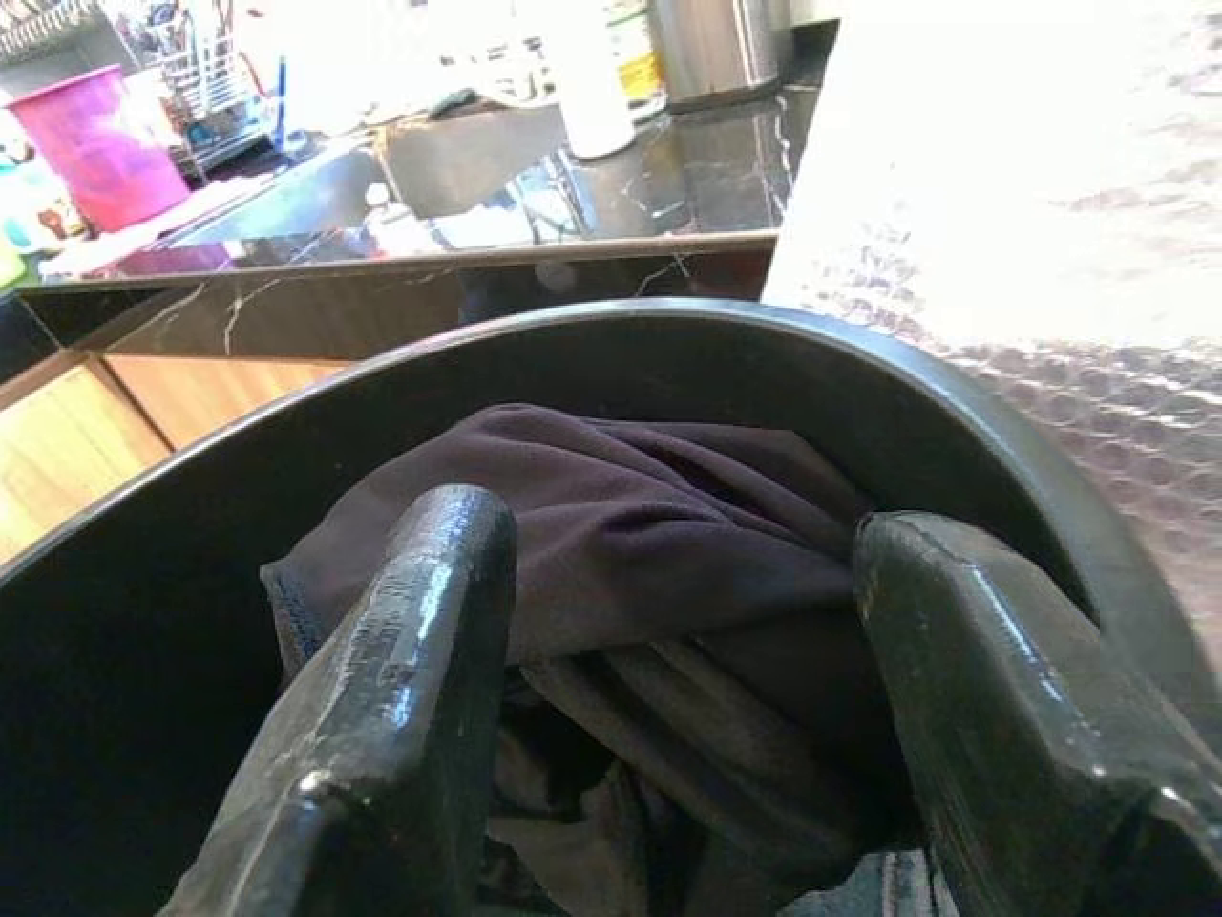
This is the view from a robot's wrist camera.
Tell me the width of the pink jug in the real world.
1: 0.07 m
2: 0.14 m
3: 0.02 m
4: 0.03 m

2

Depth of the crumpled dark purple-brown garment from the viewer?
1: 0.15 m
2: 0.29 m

1

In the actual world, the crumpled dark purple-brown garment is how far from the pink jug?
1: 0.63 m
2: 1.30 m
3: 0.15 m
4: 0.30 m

2

